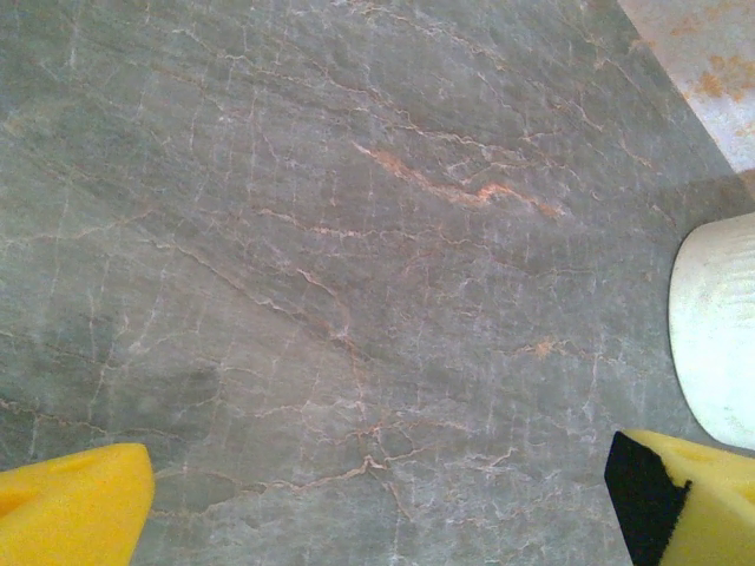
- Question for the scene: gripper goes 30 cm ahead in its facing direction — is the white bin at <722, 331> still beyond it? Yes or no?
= No
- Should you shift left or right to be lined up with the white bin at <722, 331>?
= right
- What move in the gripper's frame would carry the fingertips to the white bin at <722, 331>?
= Right by 28.0 cm, down by 12.6 cm, forward by 25.4 cm
